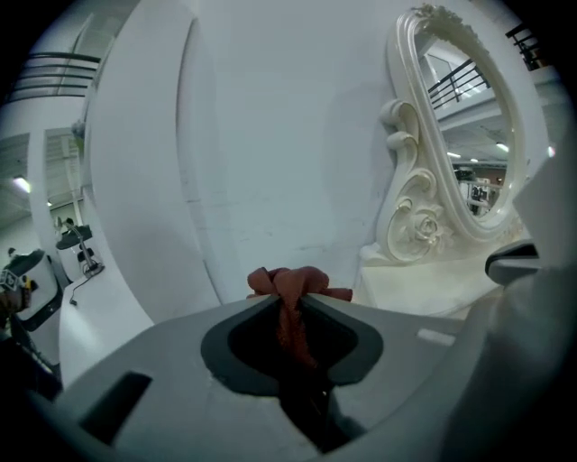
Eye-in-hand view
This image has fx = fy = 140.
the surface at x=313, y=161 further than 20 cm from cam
Yep.
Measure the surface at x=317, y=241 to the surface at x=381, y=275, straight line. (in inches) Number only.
6.2
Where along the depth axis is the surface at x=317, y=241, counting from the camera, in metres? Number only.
0.315
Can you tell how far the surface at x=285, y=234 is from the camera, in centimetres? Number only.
32.8
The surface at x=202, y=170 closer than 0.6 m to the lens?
Yep.
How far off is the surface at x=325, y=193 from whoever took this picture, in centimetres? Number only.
27.8
